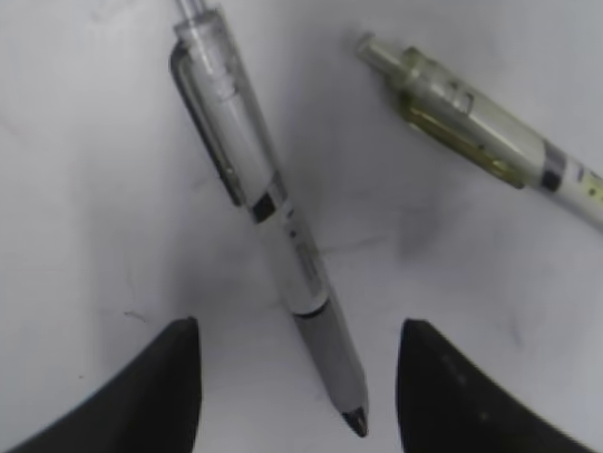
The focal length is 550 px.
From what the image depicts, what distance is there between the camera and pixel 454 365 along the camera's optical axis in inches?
3.82

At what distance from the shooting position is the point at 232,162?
0.139m

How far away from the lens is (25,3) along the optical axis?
0.122m

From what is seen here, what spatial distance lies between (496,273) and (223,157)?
0.086 meters

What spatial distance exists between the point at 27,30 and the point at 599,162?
0.477 feet

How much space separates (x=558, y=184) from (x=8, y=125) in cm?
14.0

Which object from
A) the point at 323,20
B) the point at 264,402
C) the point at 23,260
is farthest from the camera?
the point at 264,402

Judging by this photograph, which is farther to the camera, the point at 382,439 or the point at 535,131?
the point at 382,439

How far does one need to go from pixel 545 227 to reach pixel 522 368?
52mm

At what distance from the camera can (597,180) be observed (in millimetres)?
146

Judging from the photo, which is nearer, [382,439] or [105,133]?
[105,133]

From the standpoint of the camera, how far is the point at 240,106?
13.4cm

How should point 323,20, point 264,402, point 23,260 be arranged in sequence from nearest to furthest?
1. point 323,20
2. point 23,260
3. point 264,402

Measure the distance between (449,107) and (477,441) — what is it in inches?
3.21

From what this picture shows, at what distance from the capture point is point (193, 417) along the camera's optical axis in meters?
0.114

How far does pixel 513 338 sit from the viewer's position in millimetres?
174

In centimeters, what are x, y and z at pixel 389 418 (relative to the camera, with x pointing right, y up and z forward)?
(3.0, -6.5, 19.0)

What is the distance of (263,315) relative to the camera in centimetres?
16.7

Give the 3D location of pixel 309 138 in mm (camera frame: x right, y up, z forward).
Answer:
(2, 23, 140)

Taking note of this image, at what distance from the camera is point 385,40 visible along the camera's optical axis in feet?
0.423

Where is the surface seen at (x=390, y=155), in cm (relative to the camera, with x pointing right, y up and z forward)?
(2.3, 1.8, 14.3)

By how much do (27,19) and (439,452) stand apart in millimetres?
124

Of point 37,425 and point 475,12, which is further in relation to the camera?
point 37,425
